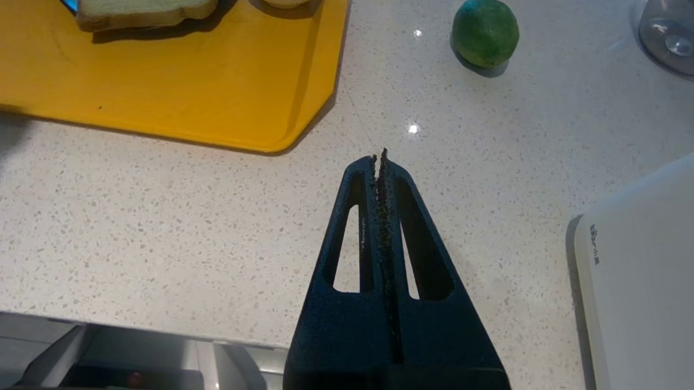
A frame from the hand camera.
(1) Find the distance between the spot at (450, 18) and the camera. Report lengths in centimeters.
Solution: 49.9 cm
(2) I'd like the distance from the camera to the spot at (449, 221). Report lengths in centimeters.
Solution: 38.2 cm
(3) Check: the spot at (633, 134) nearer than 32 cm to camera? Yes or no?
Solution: No
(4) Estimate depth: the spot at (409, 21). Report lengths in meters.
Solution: 0.488 m
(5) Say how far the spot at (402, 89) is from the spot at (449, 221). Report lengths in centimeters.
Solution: 15.5 cm
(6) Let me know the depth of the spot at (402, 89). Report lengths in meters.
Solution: 0.442 m
